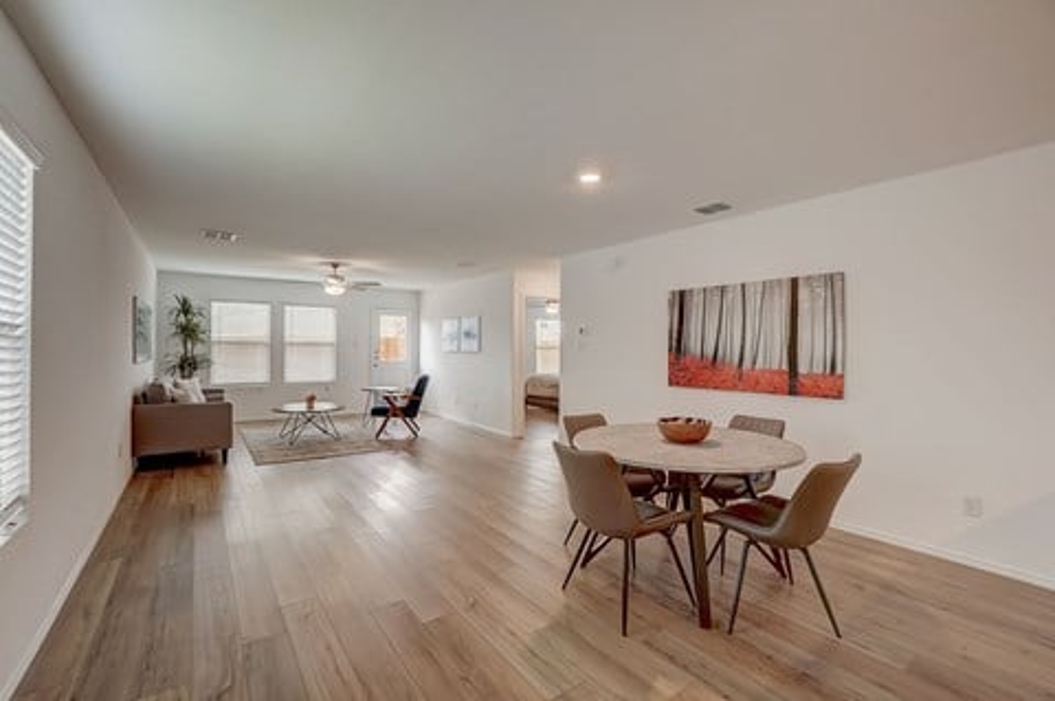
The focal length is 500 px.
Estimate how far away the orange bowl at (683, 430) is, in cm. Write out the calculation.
Edges: (656, 426), (711, 426)
Physical size ≈ 29.7 cm
Apparent size = 711 − 656 = 55 px
Depth = focal length × physical size / apparent size = 500 × 29.7 / 55 = 270.0 cm
